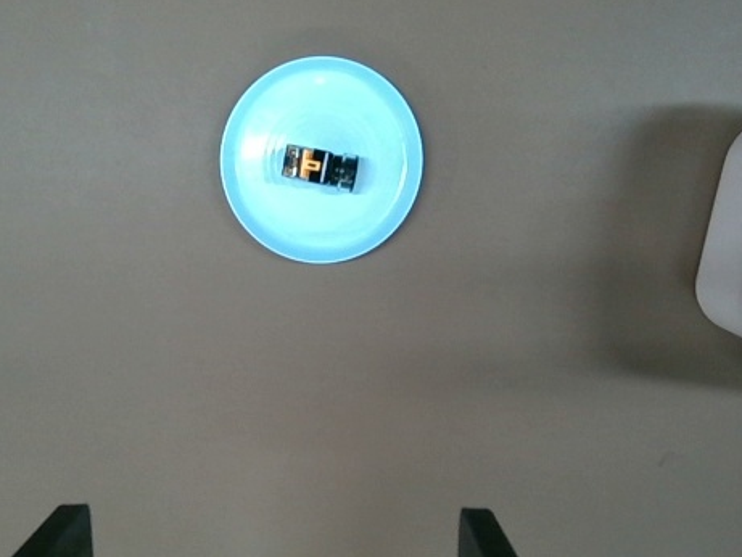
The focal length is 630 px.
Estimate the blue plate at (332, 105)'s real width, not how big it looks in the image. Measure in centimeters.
Around 18.5 cm across.

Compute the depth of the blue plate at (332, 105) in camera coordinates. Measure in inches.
22.5 in.

